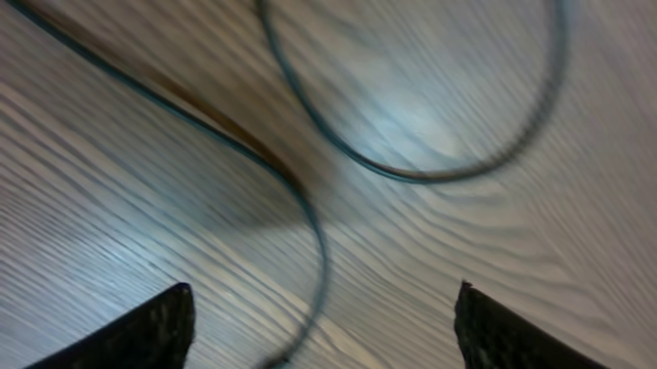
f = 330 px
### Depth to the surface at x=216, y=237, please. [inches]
It's 6.8 inches away.

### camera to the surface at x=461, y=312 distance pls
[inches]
That's 3.6 inches.

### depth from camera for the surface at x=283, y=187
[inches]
Its depth is about 6.7 inches.

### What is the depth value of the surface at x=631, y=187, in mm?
Maybe 197 millimeters.

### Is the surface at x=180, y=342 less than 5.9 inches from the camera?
Yes.

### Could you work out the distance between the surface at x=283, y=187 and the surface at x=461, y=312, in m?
Around 0.104 meters.

